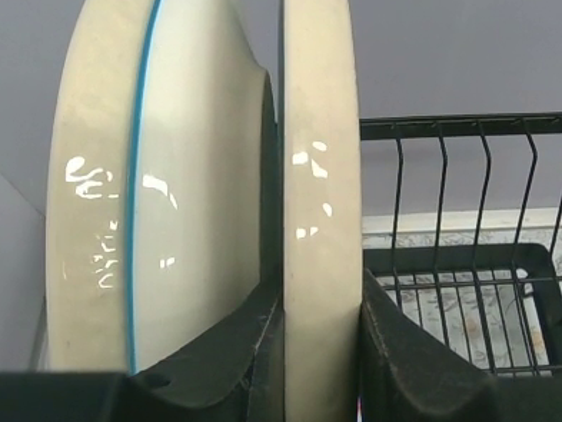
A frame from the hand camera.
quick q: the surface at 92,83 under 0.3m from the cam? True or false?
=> true
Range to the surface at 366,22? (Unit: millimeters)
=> approx. 363mm
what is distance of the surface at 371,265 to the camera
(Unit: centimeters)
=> approx. 46.4cm
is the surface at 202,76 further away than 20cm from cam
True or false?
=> false
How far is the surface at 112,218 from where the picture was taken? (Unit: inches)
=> approx. 4.5in
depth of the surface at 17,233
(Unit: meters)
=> approx. 0.525m
